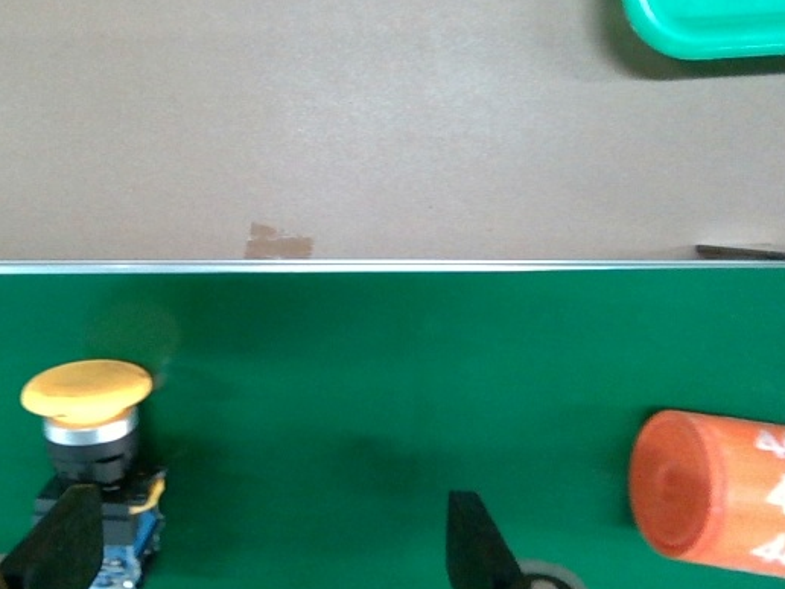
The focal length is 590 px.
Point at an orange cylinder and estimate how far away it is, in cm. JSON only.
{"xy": [715, 480], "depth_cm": 17.7}
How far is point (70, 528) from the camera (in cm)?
13.1
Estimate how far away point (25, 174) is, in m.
0.268
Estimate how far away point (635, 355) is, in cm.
20.0
